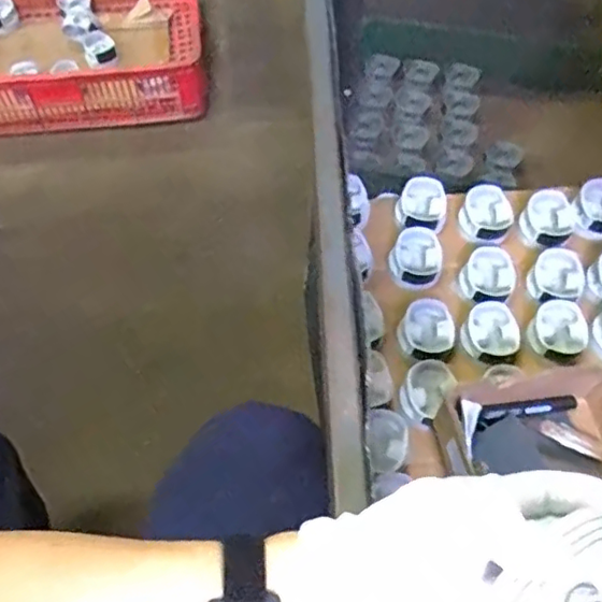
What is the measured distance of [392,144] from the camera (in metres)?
1.331

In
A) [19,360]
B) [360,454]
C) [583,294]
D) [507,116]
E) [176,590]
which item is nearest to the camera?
[176,590]

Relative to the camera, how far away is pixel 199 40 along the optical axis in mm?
1499

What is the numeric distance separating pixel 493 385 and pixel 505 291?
19.9 centimetres

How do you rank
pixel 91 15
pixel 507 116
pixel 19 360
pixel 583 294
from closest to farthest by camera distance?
pixel 583 294
pixel 19 360
pixel 507 116
pixel 91 15

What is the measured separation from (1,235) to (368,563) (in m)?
1.206

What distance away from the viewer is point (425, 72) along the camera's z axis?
4.598 feet

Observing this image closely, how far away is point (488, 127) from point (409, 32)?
27.0 cm

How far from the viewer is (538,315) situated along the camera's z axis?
840 millimetres

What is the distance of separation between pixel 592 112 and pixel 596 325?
0.606m

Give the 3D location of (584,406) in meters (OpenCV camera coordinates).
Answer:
(0.334, 0.125, 0.754)

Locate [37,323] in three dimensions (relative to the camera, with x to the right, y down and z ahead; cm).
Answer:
(-50.0, 4.2, 121.3)

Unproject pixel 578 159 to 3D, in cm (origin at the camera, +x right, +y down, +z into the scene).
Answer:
(56.6, -28.8, 130.3)

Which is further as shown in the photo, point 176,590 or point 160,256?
point 160,256

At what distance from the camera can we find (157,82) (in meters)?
1.342

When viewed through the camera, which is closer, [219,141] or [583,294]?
[583,294]

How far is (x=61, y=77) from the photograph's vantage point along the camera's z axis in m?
1.298

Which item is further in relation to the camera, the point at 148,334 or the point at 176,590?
the point at 148,334

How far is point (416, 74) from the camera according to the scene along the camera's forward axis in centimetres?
139.4

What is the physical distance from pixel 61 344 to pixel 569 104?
1085mm

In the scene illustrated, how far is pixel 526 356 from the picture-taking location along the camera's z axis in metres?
0.840

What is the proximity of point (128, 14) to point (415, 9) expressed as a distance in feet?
2.240

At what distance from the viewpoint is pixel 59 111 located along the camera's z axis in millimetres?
1375
